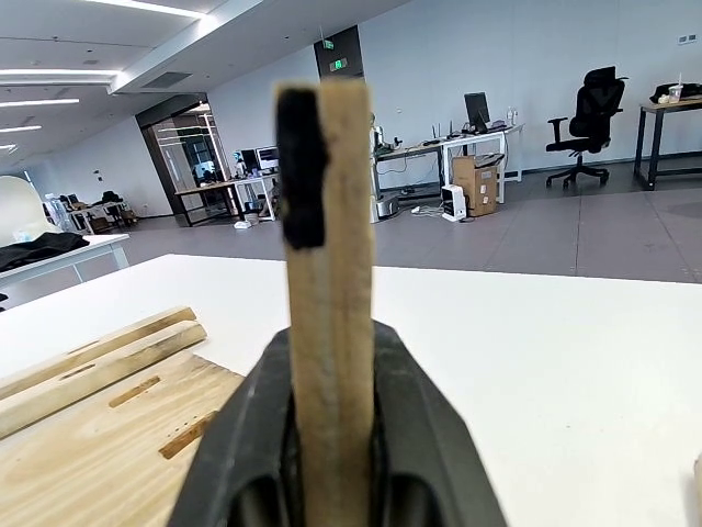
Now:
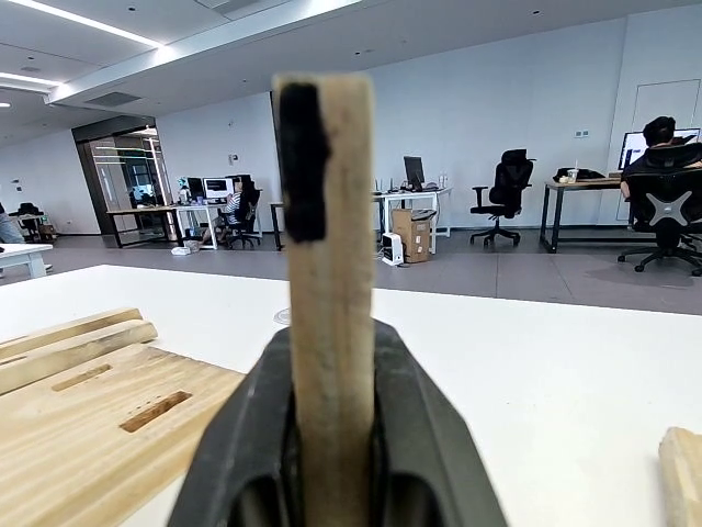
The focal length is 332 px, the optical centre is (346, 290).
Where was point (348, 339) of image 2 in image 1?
moved
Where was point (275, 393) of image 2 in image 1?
on the gripper
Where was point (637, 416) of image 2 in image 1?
out of view
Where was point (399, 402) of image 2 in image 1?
on the gripper
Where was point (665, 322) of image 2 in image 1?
out of view
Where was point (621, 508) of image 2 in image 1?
out of view
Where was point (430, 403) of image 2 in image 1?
on the gripper
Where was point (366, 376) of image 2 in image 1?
on the gripper
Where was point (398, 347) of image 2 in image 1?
on the gripper
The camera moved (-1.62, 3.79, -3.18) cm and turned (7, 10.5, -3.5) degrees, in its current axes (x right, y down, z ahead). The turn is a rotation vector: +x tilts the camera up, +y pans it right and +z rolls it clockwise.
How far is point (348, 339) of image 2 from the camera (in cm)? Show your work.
In image 1: it moved, so can't triangulate
Depth by eye ≈ 5.7 cm
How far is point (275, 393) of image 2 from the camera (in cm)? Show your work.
In image 1: it moves with the camera, so can't triangulate
Depth by eye ≈ 6.4 cm
